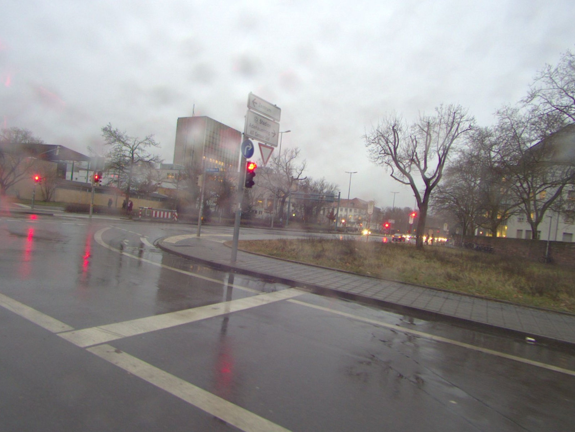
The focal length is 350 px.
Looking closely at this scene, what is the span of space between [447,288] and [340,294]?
3746mm

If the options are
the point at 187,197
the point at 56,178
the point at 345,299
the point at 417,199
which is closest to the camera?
the point at 345,299

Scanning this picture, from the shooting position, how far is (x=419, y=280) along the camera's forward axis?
36.3 feet

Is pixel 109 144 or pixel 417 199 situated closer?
pixel 417 199

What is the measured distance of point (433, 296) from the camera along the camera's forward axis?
9.34 meters

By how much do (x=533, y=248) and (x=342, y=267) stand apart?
37.2 m

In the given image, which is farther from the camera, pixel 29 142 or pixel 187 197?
pixel 187 197

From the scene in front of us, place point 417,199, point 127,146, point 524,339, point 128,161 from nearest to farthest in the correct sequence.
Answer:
point 524,339, point 417,199, point 128,161, point 127,146

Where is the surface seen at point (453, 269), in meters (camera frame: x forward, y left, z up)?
(14.11, -6.43, -2.01)

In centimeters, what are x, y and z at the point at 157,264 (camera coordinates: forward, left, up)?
(968, 364, -129)

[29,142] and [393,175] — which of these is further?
[29,142]

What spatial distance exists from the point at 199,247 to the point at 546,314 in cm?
1115

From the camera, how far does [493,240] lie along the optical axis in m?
50.0

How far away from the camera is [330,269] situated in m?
12.0

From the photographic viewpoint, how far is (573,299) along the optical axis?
1028 cm

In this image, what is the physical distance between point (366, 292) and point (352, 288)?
1.20 ft

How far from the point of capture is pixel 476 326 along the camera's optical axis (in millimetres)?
7322

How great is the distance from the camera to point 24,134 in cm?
3919

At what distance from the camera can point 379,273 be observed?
1163 cm

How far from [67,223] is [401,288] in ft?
51.1

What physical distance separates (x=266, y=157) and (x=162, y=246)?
5.26m

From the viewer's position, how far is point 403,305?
7.98 metres

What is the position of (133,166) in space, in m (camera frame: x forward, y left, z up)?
(54.56, 24.20, 7.52)
